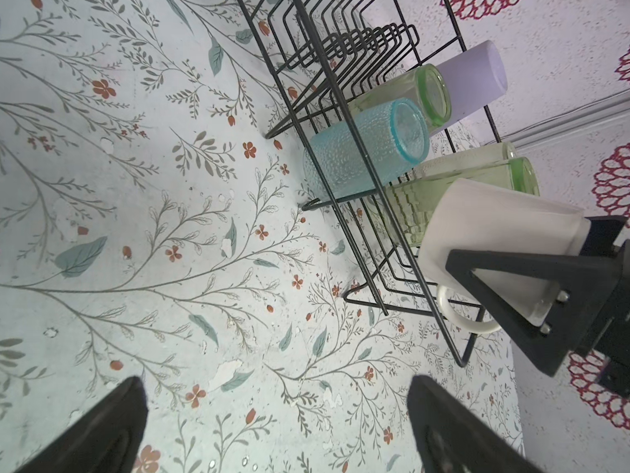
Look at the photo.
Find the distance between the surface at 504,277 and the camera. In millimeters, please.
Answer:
200 millimeters
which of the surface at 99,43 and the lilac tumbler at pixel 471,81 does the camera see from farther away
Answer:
the lilac tumbler at pixel 471,81
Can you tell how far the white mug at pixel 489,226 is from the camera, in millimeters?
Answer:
208 millimeters
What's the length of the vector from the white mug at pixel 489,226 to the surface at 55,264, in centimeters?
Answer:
28.8 centimeters
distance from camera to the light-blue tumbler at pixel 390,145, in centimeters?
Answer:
23.2 centimeters
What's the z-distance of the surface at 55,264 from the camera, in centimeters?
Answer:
15.9 centimeters
